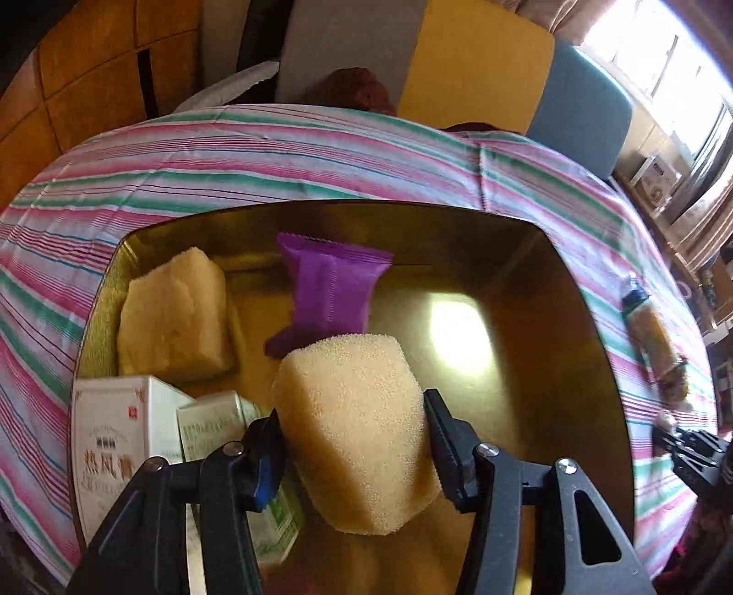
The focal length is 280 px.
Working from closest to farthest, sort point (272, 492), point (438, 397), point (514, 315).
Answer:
point (272, 492) → point (438, 397) → point (514, 315)

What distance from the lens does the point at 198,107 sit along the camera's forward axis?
1.149 feet

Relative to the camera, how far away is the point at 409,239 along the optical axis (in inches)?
6.59

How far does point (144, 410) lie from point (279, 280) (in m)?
0.111

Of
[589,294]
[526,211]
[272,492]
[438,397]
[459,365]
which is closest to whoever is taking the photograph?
[272,492]

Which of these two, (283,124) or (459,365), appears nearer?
(459,365)

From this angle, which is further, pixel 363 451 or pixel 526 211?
pixel 526 211

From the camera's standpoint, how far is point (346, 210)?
0.474ft

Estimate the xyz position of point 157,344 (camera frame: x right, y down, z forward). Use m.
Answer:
(-0.091, 0.011, 0.102)

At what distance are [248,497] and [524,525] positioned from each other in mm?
161

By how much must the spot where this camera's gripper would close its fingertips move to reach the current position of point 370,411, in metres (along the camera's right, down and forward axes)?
(0.003, -0.003, -0.038)

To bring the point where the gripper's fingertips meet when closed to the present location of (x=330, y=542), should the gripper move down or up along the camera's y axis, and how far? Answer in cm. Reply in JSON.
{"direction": "down", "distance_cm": 7.4}

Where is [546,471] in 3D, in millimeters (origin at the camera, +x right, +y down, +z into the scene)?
(60, 49, 67)

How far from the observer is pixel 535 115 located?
20.81 inches

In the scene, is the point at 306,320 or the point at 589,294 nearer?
the point at 306,320

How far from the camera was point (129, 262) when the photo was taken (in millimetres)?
120

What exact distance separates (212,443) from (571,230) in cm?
40.8

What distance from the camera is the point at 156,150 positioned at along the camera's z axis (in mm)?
231

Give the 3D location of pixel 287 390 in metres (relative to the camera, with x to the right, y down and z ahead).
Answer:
(-0.025, 0.024, 0.092)

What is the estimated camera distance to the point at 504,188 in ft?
0.898

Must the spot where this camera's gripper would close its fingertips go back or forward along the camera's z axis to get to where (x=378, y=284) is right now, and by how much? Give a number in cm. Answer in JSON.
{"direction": "forward", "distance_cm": 4.5}

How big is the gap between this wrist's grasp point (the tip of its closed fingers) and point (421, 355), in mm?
47

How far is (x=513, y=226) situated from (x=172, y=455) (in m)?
0.223

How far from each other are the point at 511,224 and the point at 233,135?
30.1 cm

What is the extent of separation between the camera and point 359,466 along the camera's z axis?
8.2 centimetres

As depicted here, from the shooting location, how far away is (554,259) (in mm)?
151

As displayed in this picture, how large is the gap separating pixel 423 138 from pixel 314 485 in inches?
14.06
